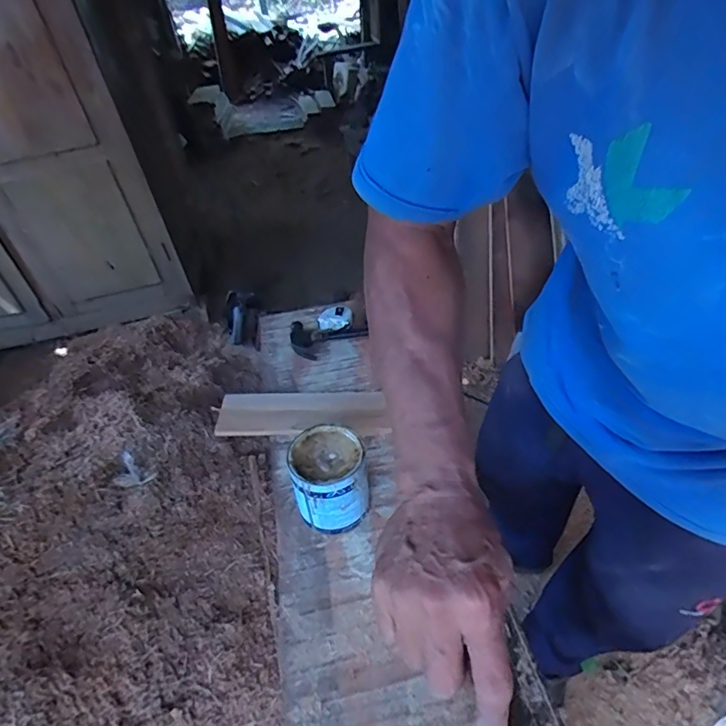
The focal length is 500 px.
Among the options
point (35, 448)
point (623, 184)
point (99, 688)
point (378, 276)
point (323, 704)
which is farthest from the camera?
point (35, 448)

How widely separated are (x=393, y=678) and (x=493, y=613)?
0.40 meters

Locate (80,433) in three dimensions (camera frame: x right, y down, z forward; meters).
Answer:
(-0.749, 0.187, 1.313)

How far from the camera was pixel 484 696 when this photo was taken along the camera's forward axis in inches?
10.68

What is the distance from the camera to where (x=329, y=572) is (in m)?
0.70

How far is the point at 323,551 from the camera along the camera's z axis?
0.73 meters

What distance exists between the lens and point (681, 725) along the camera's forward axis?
94.9cm

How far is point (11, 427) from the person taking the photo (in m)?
1.37

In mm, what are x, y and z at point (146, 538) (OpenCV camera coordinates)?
(-482, 391, 1101)

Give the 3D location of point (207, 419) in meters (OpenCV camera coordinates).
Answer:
(-0.445, 0.162, 1.415)

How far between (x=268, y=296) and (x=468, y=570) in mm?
1884

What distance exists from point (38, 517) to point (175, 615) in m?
0.35

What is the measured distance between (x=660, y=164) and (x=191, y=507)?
3.954 ft

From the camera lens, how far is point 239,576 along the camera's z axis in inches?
45.00

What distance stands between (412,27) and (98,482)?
115.5 centimetres

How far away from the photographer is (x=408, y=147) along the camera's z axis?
319 mm

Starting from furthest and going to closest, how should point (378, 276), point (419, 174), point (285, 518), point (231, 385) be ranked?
point (231, 385)
point (285, 518)
point (378, 276)
point (419, 174)

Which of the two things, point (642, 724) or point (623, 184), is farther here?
point (642, 724)

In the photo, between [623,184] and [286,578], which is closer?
[623,184]

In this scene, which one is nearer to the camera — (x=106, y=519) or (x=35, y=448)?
(x=106, y=519)

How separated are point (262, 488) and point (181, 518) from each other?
229 millimetres

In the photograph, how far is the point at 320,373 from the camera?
40.70 inches

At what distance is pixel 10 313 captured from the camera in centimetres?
183.8
